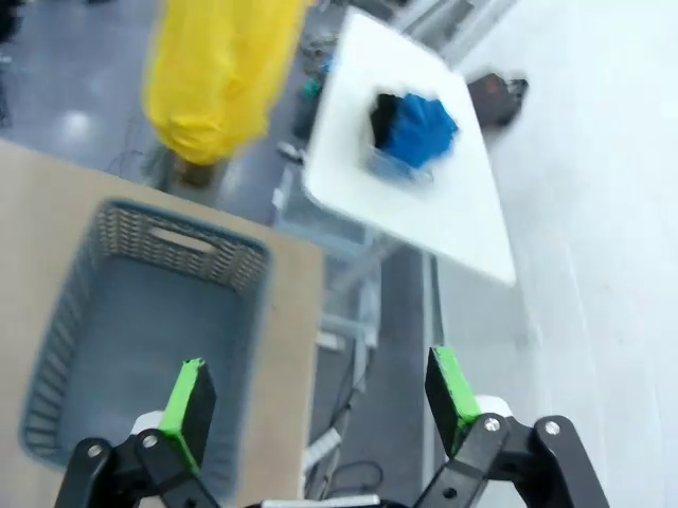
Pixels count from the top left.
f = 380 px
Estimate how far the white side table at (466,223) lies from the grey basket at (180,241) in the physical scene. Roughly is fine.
70 centimeters

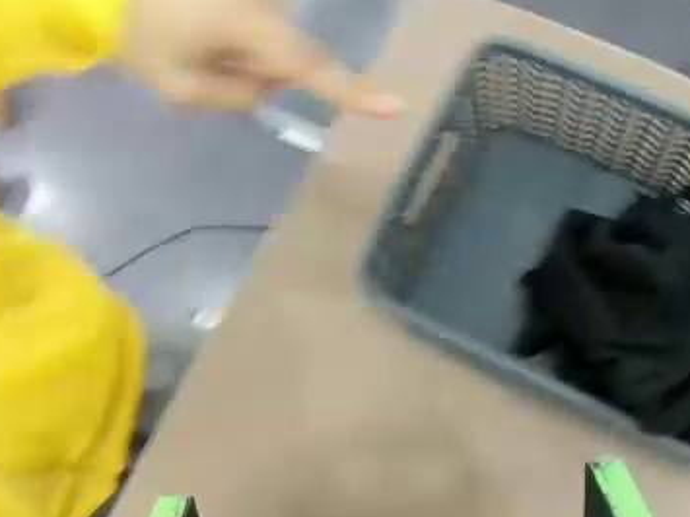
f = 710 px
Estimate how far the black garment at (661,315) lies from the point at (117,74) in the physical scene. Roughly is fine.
176 centimeters

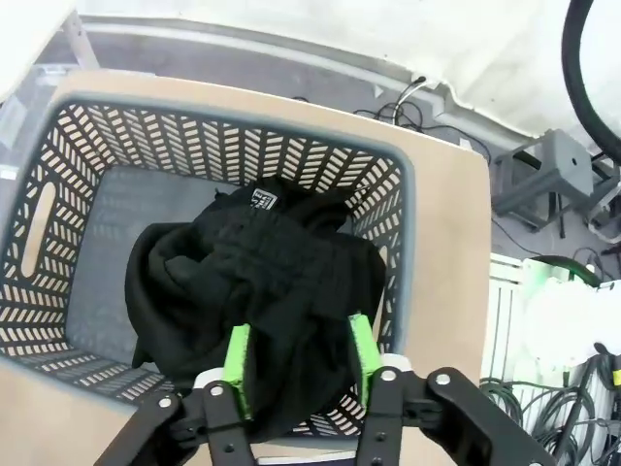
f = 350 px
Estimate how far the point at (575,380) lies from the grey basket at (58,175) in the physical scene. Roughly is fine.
90 centimeters

